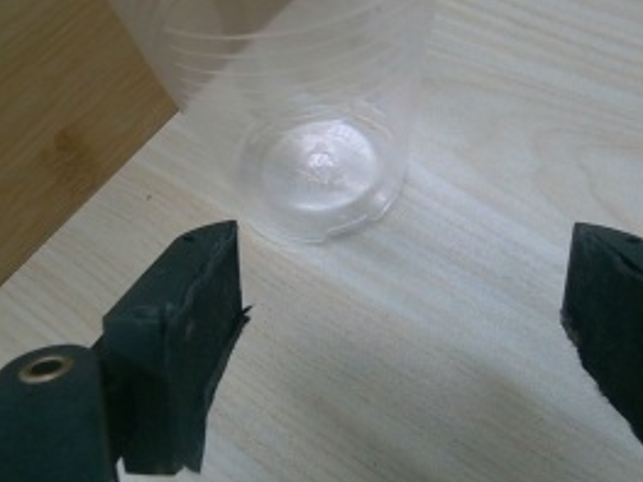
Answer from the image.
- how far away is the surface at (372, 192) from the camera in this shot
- 137mm.
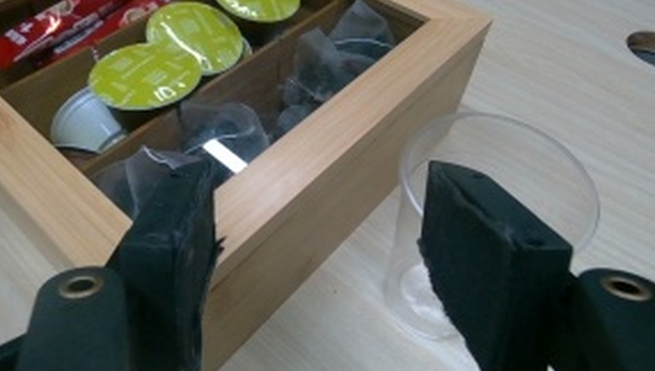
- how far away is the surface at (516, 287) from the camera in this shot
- 75mm.
